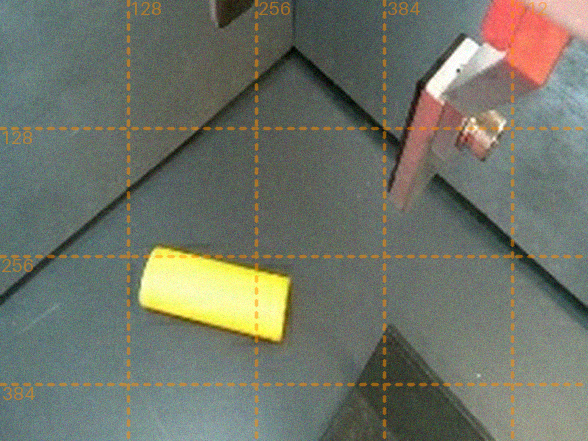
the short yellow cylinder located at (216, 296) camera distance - 27 cm
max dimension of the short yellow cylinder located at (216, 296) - 10 cm
